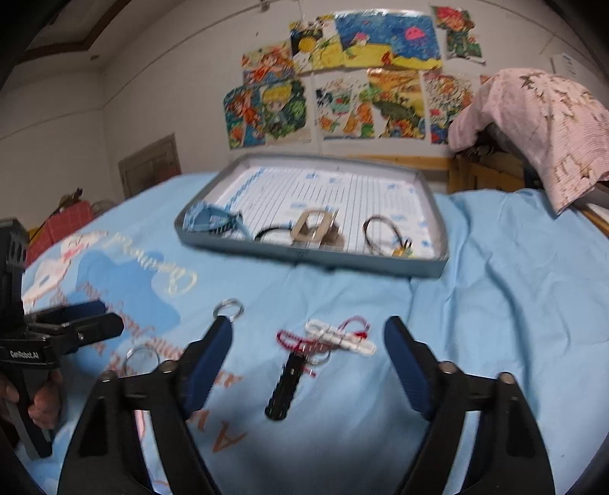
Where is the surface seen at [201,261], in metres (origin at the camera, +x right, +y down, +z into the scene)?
(-0.131, 0.005, 0.272)

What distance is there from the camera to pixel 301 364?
0.15 metres

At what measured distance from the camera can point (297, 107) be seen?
1.02 meters

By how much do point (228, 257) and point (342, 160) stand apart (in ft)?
0.92

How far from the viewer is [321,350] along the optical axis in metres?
0.16

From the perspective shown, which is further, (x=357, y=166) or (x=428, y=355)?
(x=357, y=166)

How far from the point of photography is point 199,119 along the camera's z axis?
3.877 ft

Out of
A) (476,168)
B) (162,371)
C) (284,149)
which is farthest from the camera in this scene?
(284,149)

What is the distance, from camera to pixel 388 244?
277mm

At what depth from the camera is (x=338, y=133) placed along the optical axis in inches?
40.51

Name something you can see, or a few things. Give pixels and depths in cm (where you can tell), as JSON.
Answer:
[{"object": "beige buckle", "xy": [314, 229], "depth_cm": 26.5}, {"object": "blue strap", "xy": [208, 221], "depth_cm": 30.2}, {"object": "dark hair tie", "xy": [381, 229]}]

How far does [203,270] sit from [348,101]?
1.07 meters

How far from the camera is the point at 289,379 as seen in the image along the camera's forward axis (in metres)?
0.14

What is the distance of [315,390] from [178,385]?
9.3 centimetres

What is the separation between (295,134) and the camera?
3.588 ft

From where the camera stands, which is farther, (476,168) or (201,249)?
(476,168)

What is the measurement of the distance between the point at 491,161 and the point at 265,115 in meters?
1.09

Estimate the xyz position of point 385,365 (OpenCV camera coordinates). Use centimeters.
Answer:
(5.2, 7.2, 13.8)
